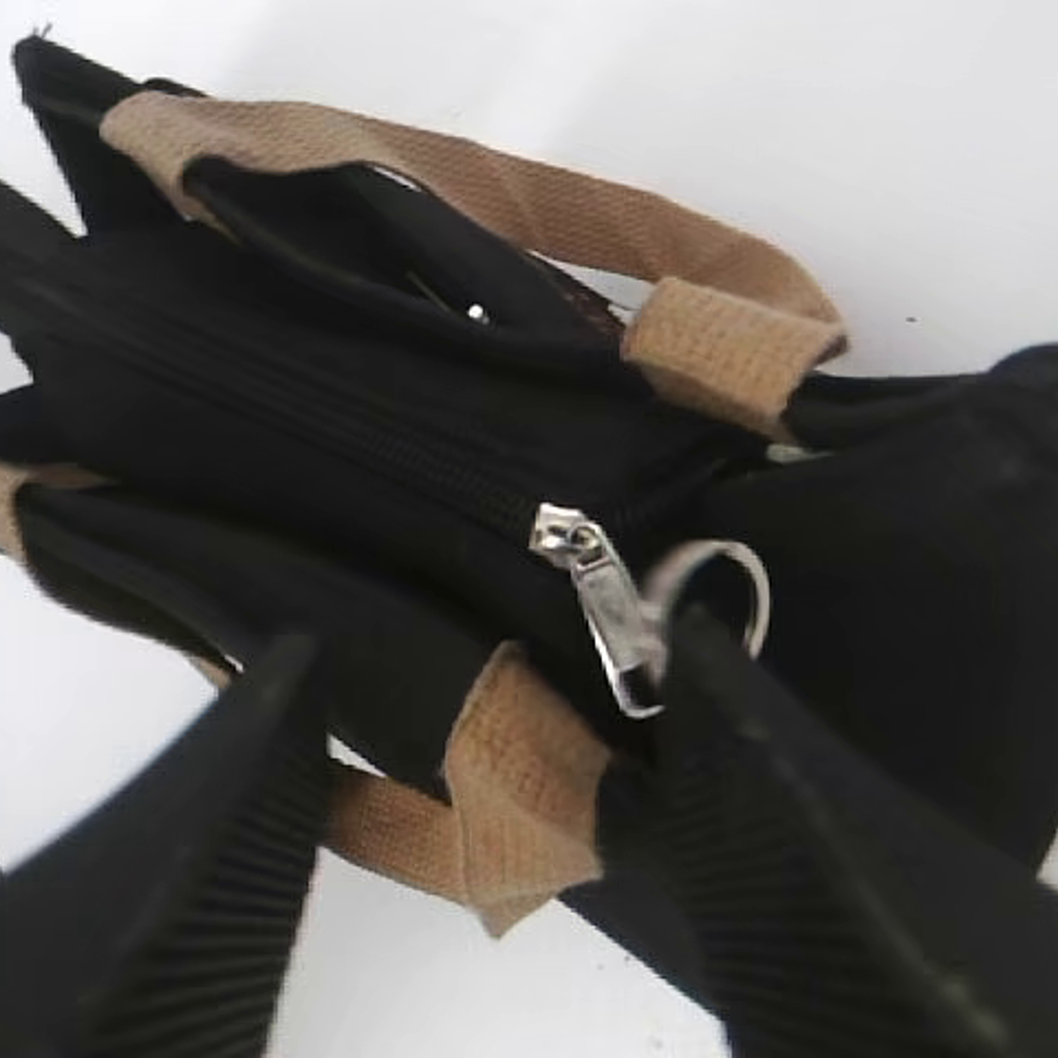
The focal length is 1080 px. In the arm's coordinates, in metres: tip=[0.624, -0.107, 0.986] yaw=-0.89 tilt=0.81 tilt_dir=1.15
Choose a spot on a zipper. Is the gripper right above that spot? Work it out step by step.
Zipper: at (322, 433)
Spot straight below the gripper: (800, 758)
Gap right in the picture ≈ -0.047 m
Gap up in the picture ≈ 0.051 m
Picture right, in the arm's axes = (cos(yaw), sin(yaw)) = (cos(-0.89), sin(-0.89)) = (0.629, -0.777)
Picture up, in the arm's axes = (-sin(yaw), cos(yaw)) = (0.777, 0.629)
Move = gap right · picture right + gap up · picture up = -0.047 · (0.629, -0.777) + 0.051 · (0.777, 0.629) = (0.010, 0.069) m
Goal = tip + move = (0.624, -0.107) + (0.010, 0.069) = (0.634, -0.038) m
Length of the move = √(0.010² + 0.069²) = 0.070 m
Lined up (within 0.02 m)? 0.070 ≥ 0.02, so no
